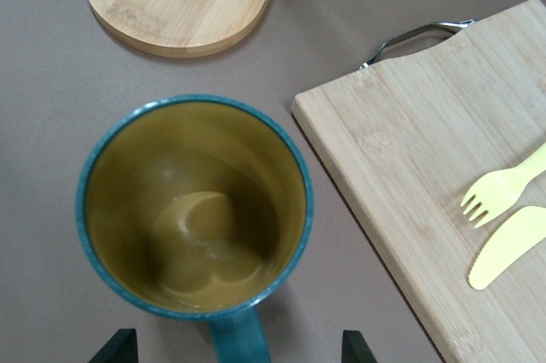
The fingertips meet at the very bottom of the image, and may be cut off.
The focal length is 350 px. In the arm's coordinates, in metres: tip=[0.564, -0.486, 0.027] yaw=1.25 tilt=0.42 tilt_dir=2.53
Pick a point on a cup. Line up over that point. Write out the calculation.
Cup: at (197, 206)
Where the gripper would land: (239, 350)
Gap right in the image: about -0.024 m
Gap up in the image: about 0.083 m
Image right, in the arm's axes = (cos(yaw), sin(yaw)) = (cos(1.25), sin(1.25)) = (0.315, 0.949)
Image up, in the arm's axes = (-sin(yaw), cos(yaw)) = (-0.949, 0.315)
Move = gap right * image right + gap up * image up = -0.024 * (0.315, 0.949) + 0.083 * (-0.949, 0.315) = (-0.086, 0.003) m
New position = tip + move = (0.564, -0.486) + (-0.086, 0.003) = (0.478, -0.483) m
Distance to move = sqrt((-0.086)^2 + 0.003^2) = 0.086 m
Lined up before moving (within 0.02 m)? 0.086 >= 0.02, so no
